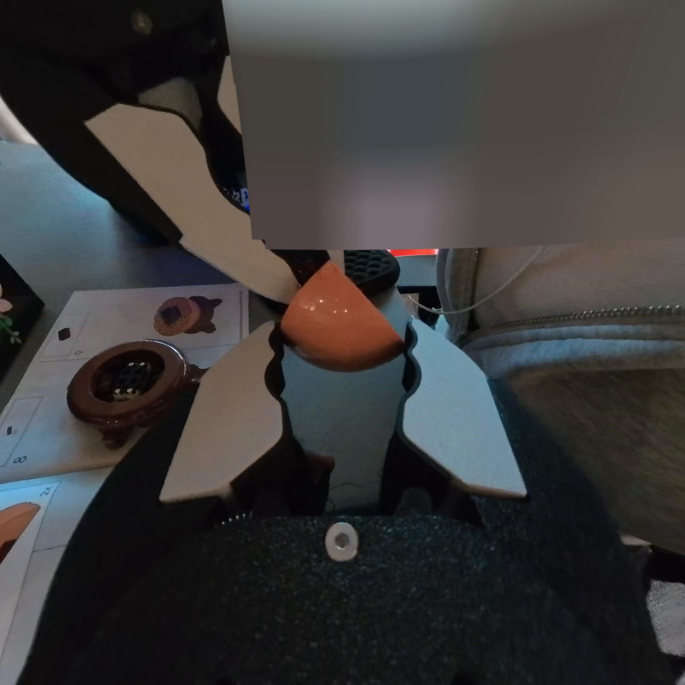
| true distance the spot at (212, 319) to the spot at (34, 572) | 20.8 cm |
| the spot at (137, 211)-the spot at (212, 319) closer to camera | The spot at (137, 211) |
| point-to-point distance the spot at (137, 211)–the spot at (125, 481) | 8.5 cm |
